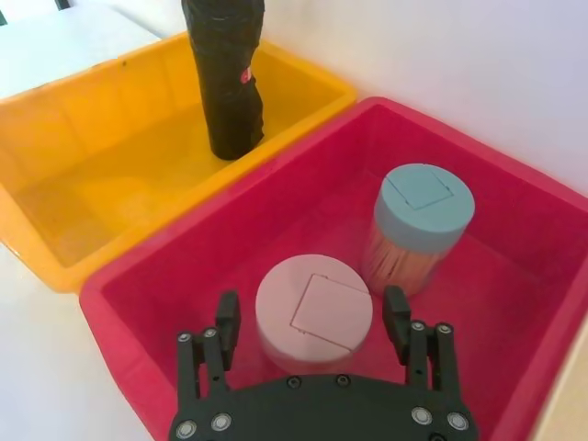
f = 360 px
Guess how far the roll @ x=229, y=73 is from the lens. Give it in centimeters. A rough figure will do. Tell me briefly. Looking through the camera, the roll @ x=229, y=73 is about 26 cm away.
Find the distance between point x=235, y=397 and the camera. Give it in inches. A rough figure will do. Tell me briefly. From where the picture was taken, point x=235, y=397 is about 4 in away.
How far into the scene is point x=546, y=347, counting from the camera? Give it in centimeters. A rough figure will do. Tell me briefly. Point x=546, y=347 is at a depth of 16 cm.
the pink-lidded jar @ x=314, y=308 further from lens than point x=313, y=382 Yes.
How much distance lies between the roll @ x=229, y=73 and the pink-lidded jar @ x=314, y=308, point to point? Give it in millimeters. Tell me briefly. The distance from the roll @ x=229, y=73 to the pink-lidded jar @ x=314, y=308 is 191 mm.
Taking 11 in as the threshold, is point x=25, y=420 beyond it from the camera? No.
